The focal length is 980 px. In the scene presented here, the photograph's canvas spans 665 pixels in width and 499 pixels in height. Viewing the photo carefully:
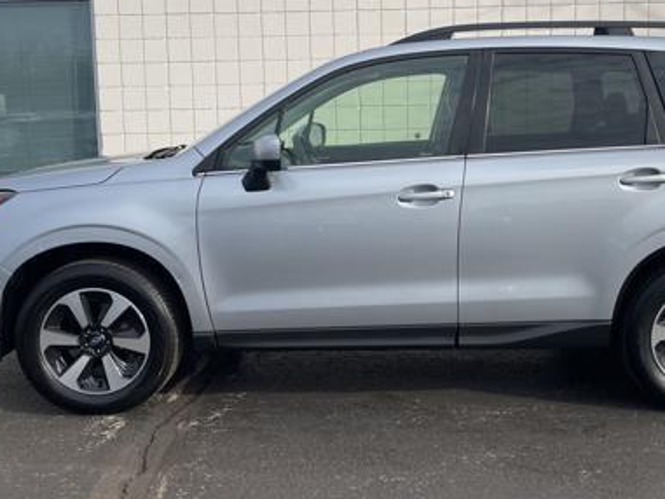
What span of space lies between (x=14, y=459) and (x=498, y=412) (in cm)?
231

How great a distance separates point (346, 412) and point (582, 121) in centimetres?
189

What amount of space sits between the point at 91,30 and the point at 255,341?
5.42m

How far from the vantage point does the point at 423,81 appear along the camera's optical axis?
16.6 ft

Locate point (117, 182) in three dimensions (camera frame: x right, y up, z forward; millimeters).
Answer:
(-1057, 334, 4934)

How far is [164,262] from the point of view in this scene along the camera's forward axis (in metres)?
4.88

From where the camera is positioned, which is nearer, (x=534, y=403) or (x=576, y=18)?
(x=534, y=403)

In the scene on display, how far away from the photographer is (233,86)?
9.04 metres

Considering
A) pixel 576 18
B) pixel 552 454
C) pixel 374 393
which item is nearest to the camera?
pixel 552 454

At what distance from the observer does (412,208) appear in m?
4.69

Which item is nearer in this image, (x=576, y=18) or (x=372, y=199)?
(x=372, y=199)

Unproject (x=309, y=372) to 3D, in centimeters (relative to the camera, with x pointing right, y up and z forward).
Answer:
(-13, -71, 578)

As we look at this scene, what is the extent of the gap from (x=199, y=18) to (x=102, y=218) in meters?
4.58

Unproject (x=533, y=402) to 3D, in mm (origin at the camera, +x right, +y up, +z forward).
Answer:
(1049, -797, 5112)

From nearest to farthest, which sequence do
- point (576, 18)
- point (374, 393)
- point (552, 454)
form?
point (552, 454) < point (374, 393) < point (576, 18)

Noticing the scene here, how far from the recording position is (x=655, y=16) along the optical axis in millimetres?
8584

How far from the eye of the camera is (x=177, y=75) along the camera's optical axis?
9.12 m

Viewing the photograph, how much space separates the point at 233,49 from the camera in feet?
29.5

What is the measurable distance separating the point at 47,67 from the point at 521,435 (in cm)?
656

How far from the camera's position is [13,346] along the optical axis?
5149 millimetres

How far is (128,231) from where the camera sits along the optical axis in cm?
486

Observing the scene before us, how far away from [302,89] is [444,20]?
14.0ft

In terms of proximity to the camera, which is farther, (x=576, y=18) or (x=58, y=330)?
(x=576, y=18)
